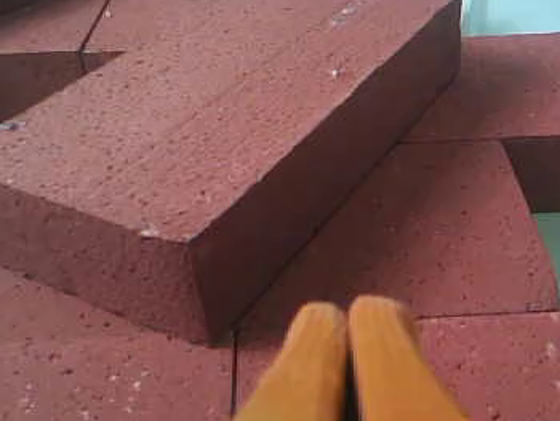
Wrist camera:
Q: Given pixel (482, 285) and pixel (199, 58), return the one farther from the camera.
(A) pixel (482, 285)
(B) pixel (199, 58)
A: (B)
Q: Given pixel (248, 357) and pixel (404, 167), return the one farther from the camera.
(A) pixel (248, 357)
(B) pixel (404, 167)
A: (B)
Q: How far does the camera sit from pixel (138, 248)?
(A) 0.285 meters
(B) 0.103 meters
(C) 0.475 meters
(D) 0.171 meters
A: (A)
Q: Estimate how far from the lens pixel (101, 205) is.
(A) 0.293 meters
(B) 1.045 meters
(C) 0.553 meters
(D) 1.975 meters
A: (A)
Q: Estimate depth: pixel (269, 260).
(A) 0.316 meters
(B) 0.167 meters
A: (A)
Q: If you stretched a string from pixel (199, 58) straight to pixel (482, 285), how long would it be?
(A) 0.085 meters
(B) 0.171 meters
A: (B)
